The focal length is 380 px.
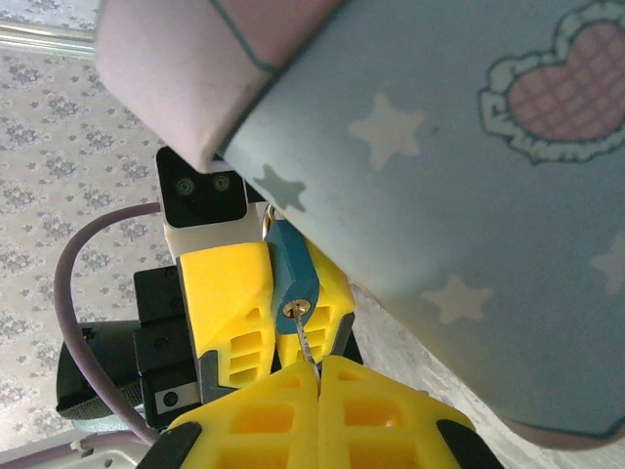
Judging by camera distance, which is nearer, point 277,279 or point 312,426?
point 312,426

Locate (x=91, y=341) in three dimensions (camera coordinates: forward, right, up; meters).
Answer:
(0.219, -0.129, -0.062)

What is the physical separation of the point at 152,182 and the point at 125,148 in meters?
0.084

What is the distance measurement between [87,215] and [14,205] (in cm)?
12.0

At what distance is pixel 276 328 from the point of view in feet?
0.365

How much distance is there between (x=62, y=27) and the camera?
0.697m

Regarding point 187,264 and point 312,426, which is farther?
point 187,264

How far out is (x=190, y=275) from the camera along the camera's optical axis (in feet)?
0.398

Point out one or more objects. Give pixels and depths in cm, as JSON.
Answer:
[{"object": "small teal padlock", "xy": [293, 272], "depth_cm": 10.1}, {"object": "key", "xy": [304, 339], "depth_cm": 11.0}, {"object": "pale blue cartoon-printed tin", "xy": [469, 194], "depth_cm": 3.8}]

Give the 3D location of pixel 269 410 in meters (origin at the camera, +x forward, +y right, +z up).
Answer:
(0.072, -0.009, -0.034)

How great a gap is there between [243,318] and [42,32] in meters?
0.846

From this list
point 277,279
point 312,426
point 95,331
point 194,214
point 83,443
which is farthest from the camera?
point 83,443

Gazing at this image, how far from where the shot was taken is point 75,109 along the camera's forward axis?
0.725 m

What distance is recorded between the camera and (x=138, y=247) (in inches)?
28.96

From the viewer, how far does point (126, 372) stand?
213mm

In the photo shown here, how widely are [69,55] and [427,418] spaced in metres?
0.907

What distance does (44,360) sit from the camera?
675 millimetres

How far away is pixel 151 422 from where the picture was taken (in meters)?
0.160
